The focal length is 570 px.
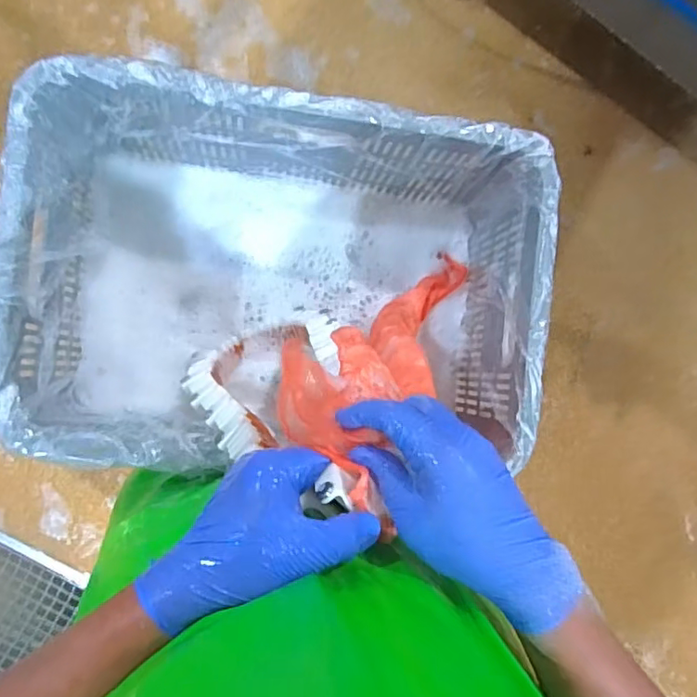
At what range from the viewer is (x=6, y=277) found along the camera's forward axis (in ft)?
1.706

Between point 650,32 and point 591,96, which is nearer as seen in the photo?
point 650,32

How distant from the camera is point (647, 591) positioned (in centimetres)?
148.9

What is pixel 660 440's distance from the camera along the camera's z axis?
1471 millimetres

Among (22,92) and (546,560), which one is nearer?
(546,560)

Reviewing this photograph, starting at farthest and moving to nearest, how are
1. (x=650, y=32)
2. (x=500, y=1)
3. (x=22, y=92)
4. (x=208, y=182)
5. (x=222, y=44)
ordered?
1. (x=500, y=1)
2. (x=222, y=44)
3. (x=650, y=32)
4. (x=208, y=182)
5. (x=22, y=92)

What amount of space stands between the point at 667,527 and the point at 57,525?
1514mm

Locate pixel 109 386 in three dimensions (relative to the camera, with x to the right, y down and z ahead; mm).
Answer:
(-300, 49, 726)

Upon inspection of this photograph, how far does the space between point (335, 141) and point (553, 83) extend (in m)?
1.066

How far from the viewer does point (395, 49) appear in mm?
1404

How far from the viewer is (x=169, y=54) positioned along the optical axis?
1334mm

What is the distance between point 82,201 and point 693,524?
160.8cm

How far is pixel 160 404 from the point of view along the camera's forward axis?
738mm

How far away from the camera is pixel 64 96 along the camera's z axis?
1.865ft

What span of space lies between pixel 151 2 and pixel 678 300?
1394 millimetres

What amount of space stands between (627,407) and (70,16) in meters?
1.595

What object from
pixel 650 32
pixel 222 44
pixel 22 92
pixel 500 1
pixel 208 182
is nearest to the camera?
pixel 22 92

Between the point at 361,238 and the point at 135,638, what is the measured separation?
0.586 metres

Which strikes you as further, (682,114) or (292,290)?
(682,114)

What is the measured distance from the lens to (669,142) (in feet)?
4.838

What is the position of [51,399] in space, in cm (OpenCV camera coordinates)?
(-32.4, 5.6, 63.1)

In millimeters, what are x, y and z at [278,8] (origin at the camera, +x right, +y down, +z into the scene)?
(-164, -800, 1398)

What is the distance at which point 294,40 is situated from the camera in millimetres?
1406
